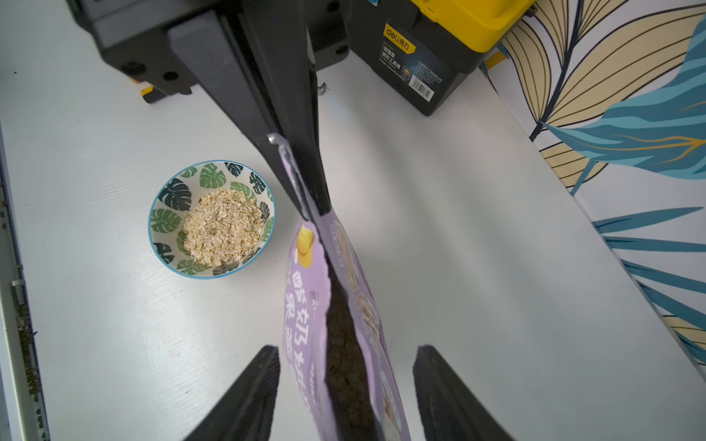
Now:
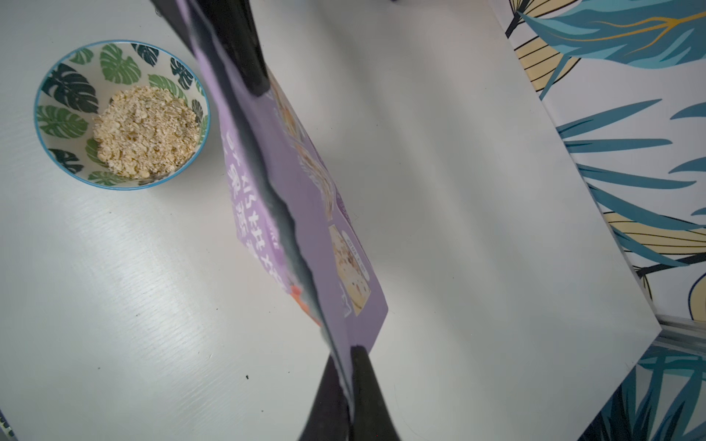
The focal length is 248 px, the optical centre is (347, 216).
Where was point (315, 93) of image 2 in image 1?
[358, 191]
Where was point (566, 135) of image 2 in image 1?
[604, 230]
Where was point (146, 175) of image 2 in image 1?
[218, 264]
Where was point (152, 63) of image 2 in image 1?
[236, 175]
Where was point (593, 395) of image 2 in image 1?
out of view
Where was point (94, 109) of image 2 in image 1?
[187, 208]
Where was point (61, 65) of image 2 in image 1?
[174, 179]
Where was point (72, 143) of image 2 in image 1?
[169, 236]
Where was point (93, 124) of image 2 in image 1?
[184, 219]
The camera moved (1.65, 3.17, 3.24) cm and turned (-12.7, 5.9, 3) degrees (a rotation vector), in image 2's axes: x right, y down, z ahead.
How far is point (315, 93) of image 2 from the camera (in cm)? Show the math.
In image 1: (358, 191)
Lens distortion: small, but non-square pixels can throw off triangulation
Estimated depth: about 30.4 cm
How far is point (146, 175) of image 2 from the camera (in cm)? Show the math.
In image 1: (218, 264)
Lens distortion: small
With the camera's turn undone = (218, 264) rotated by (12.7, -5.9, -3) degrees = (188, 217)
Disparity in x = 188 - 146 = 42 px
Pixels from centre = 188 - 347 = -159 px
Depth = (focal length * move right - pixels from centre * move ahead) / disparity = (248 * 1.65 - (-159) * 3.24) / 42 = (409.2 - (-515.16)) / 42 = 924.36 / 42 = 22.0 cm
